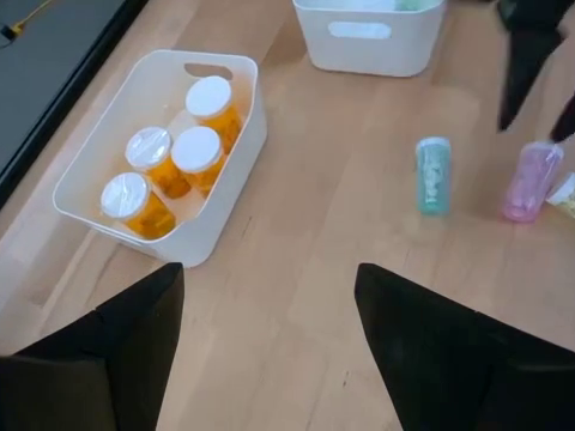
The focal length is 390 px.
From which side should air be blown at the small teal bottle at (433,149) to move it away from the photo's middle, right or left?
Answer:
left
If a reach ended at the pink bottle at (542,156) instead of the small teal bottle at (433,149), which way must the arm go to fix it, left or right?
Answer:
left
